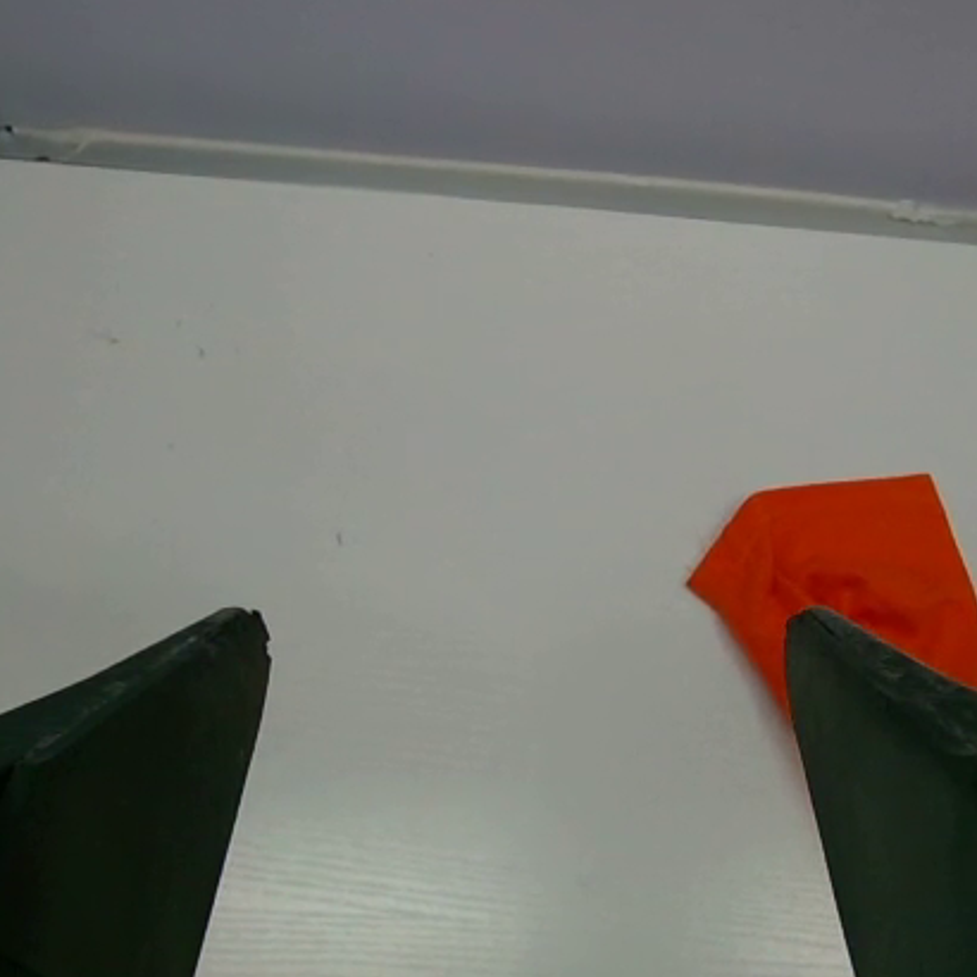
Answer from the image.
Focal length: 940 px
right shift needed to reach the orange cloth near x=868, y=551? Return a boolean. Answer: true
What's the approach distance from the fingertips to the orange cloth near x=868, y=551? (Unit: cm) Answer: 19.9 centimeters
